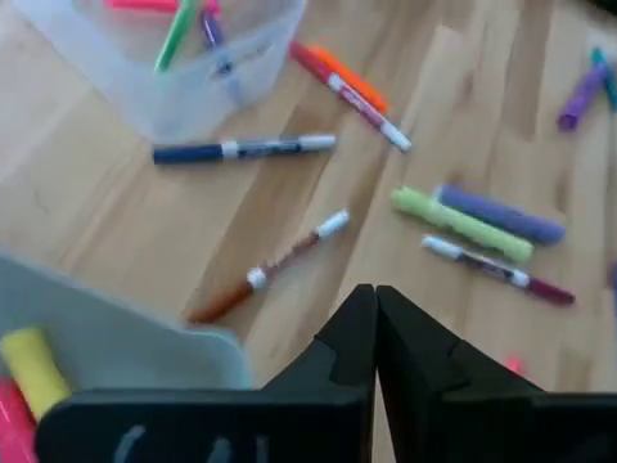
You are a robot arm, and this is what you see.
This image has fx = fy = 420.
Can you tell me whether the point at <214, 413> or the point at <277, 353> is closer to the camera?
The point at <214, 413>

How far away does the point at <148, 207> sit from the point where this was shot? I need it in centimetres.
Approximately 28.5 cm

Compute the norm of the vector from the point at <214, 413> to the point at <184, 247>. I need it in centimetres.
Approximately 25.5 cm

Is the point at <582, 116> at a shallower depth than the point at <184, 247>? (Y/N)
N

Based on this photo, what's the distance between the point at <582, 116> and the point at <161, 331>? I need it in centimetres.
Approximately 46.8 cm

